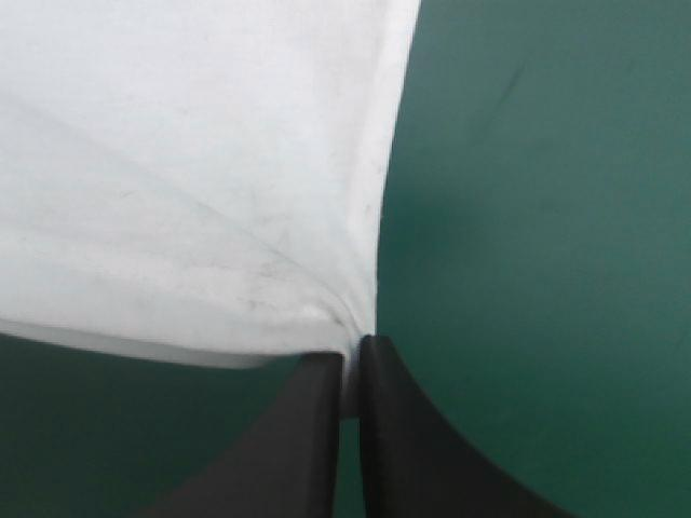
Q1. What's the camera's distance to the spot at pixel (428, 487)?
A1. Approx. 2.6 inches

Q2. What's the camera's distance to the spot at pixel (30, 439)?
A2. Approx. 8.1 inches

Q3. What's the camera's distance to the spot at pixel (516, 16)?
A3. Approx. 6.7 inches

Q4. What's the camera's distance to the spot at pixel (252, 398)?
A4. Approx. 7.8 inches

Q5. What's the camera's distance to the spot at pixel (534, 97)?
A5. Approx. 6.9 inches

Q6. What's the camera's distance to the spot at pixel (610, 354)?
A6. Approx. 7.6 inches

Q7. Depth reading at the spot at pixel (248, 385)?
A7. Approx. 7.8 inches

